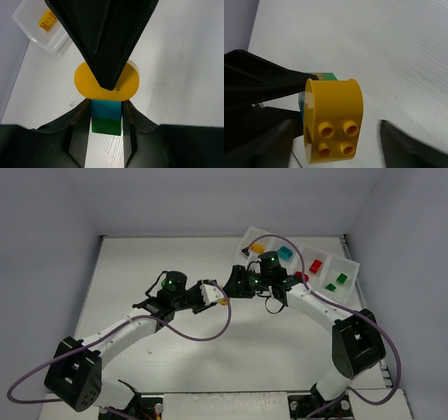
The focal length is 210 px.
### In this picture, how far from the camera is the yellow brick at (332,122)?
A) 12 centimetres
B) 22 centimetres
A) 12 centimetres

